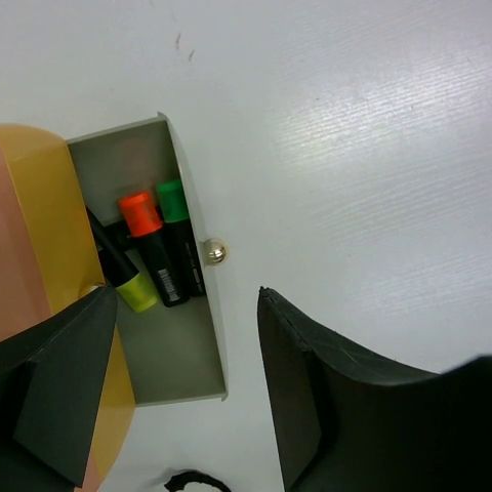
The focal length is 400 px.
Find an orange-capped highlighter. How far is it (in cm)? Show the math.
Pixel: (138, 209)
Endpoints: (132, 195), (177, 304)
Span in the image = √((177 - 132)² + (304 - 195)²) = 118 px
Real span ≈ 10.3 cm
Depth = focal length × real span / span in the image = 400 × 10.3 / 118 = 34.9 cm
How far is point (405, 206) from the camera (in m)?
0.357
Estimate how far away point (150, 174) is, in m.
0.323
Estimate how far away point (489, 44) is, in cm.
32.3
